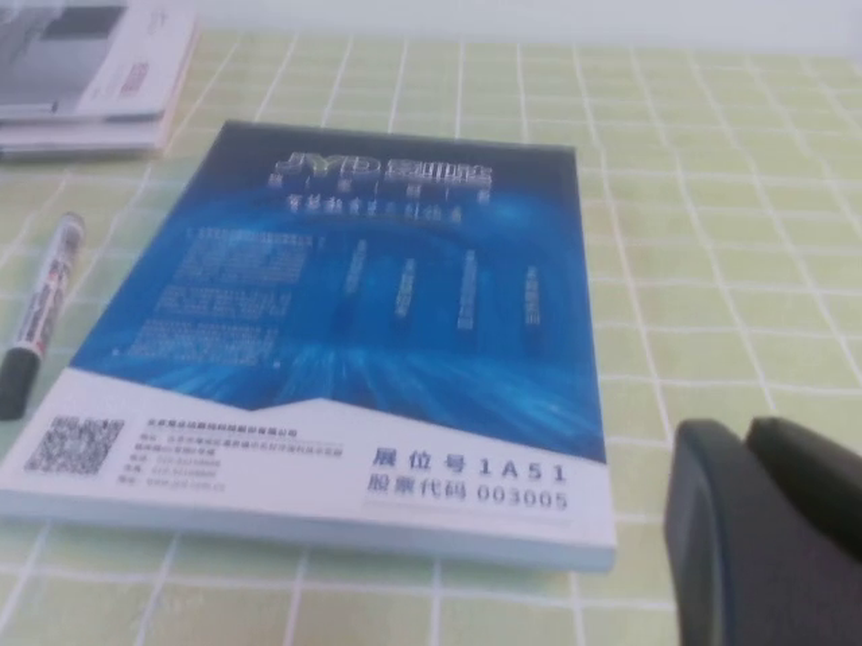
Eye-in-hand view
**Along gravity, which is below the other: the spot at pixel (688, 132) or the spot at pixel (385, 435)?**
The spot at pixel (688, 132)

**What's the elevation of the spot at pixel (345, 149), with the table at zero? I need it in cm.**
3.4 centimetres

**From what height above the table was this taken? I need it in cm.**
24.8 centimetres

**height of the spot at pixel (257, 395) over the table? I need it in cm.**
3.0 centimetres

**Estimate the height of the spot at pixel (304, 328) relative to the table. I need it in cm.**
3.1 centimetres

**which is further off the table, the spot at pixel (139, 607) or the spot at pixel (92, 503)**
The spot at pixel (92, 503)

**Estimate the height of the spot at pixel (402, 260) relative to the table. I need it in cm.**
3.2 centimetres

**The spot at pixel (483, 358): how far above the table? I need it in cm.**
3.1 centimetres

